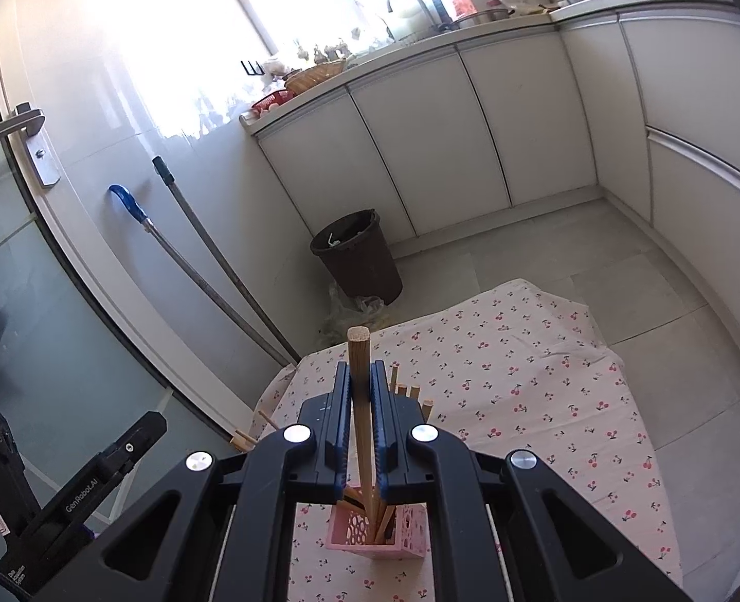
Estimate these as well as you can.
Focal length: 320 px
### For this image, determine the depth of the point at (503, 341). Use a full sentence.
From the viewpoint of this photo, the point at (503, 341) is 46.5 centimeters away.

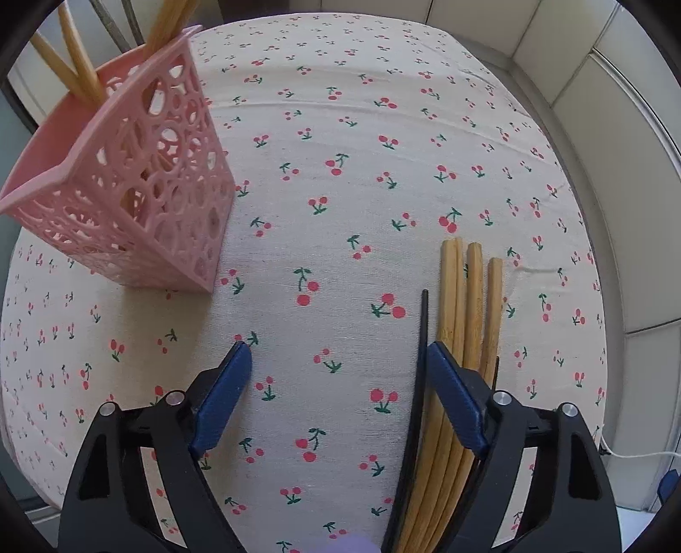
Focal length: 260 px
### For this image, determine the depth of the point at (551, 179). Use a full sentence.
From the viewpoint of this photo, the point at (551, 179) is 16.7 centimeters away.

